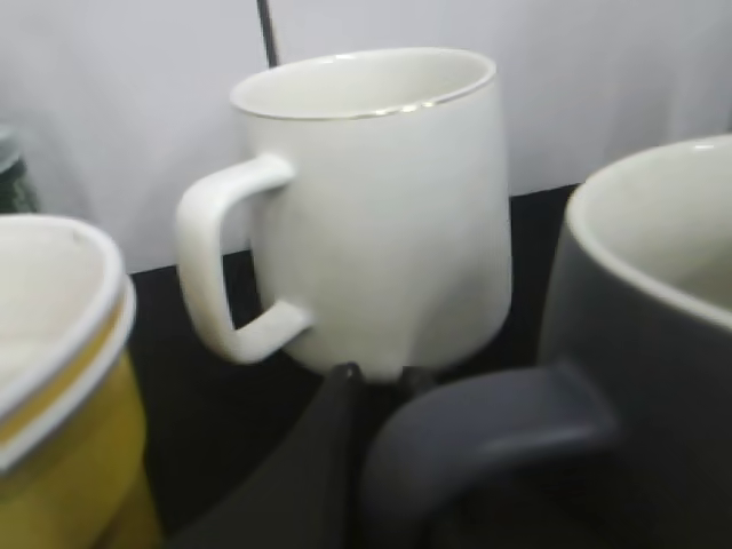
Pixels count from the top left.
Prompt: Find a white mug. Give the pixel, then the depth in centimetres. It may not be in the frame, in which case answer 'NOT_FOUND'.
Response: x=366, y=206, 15 cm

Prompt: i need the depth for pixel x=273, y=31
In centimetres, please. No need to be exact. Leave out the unit.
Response: 23

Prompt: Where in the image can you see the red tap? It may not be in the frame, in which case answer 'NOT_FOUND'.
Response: NOT_FOUND

Prompt: From where this photo was taken, how far away is the yellow cup @ x=57, y=389 (centimetres)? No need to be exact. Leave out the unit. It may not be in the frame, in which case answer 'NOT_FOUND'.
Response: 7

Prompt: distance between pixel x=150, y=324 and pixel x=427, y=44 (centimetres)? No need to be exact. Leave out the unit.
Response: 16

